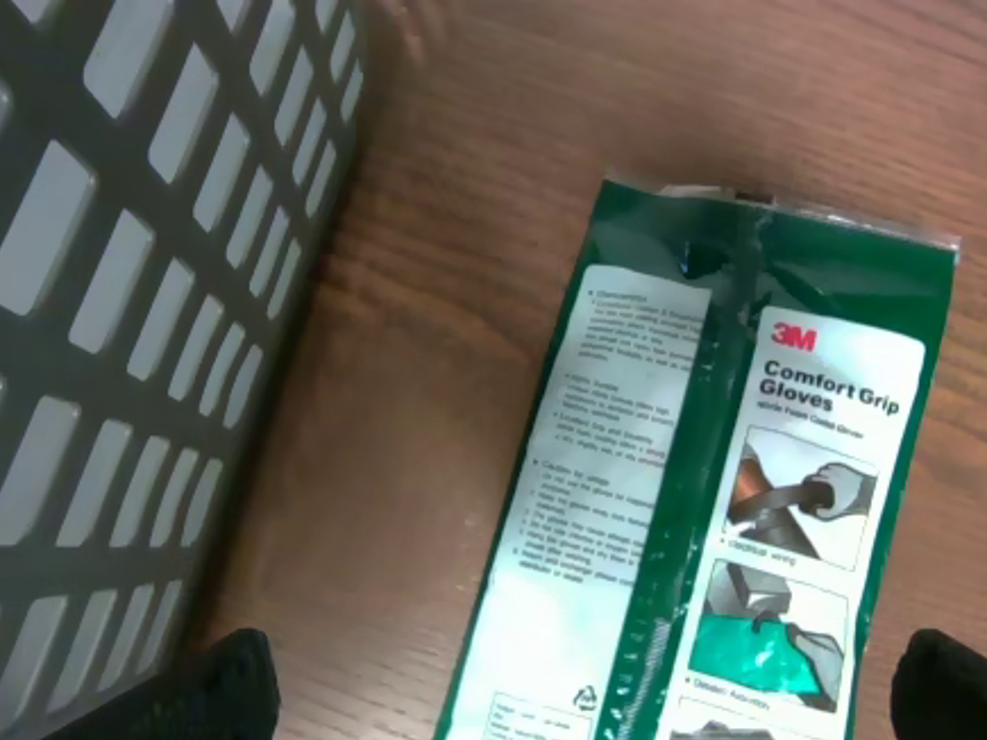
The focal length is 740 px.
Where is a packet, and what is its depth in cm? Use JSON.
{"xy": [656, 673], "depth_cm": 24.6}
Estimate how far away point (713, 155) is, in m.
0.308
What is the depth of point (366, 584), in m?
0.262
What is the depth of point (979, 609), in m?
0.275
